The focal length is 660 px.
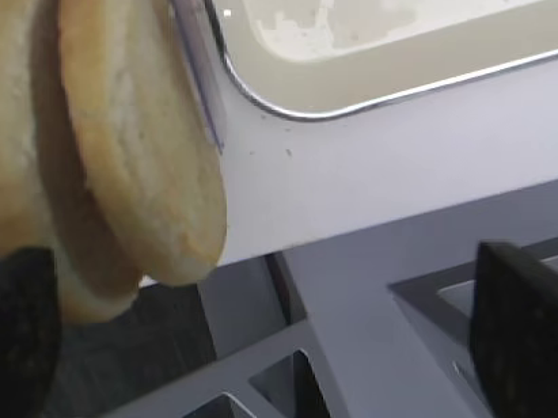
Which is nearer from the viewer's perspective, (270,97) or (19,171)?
(19,171)

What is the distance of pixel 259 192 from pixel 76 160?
4.25 inches

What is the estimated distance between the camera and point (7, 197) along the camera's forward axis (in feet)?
0.424

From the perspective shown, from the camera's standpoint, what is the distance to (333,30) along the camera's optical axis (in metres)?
0.212

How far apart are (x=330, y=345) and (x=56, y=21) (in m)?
0.386

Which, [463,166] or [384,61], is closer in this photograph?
[384,61]

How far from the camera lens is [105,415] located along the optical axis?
0.295 meters

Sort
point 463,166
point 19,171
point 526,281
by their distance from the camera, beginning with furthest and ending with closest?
point 463,166 → point 19,171 → point 526,281

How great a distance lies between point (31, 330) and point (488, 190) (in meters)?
0.188

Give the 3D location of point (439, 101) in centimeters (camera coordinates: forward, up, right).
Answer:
(23.2, 3.8, 5.6)

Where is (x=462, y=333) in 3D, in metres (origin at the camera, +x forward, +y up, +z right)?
(0.414, -0.074, 0.110)

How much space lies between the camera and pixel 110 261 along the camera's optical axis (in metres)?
0.155

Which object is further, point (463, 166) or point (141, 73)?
point (463, 166)

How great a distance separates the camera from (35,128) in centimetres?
13.0

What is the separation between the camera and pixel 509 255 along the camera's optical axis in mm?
112

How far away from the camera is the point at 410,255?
52.3cm

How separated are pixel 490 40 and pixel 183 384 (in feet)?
0.751

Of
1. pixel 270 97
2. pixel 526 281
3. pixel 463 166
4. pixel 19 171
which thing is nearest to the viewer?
pixel 526 281

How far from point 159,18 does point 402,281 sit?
0.379 meters

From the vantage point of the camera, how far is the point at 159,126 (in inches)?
5.88

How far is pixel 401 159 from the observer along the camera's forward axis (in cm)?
24.2

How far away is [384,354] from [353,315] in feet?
0.126

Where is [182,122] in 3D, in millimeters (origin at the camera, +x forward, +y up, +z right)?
(170, 22, -25)
